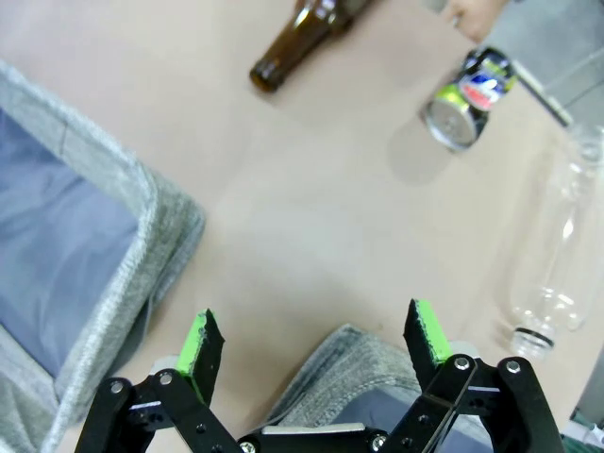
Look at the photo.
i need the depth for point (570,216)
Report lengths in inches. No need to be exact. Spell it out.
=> Twelve inches
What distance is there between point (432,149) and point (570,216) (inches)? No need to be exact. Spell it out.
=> Seven inches
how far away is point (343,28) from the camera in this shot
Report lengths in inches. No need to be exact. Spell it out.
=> Eleven inches
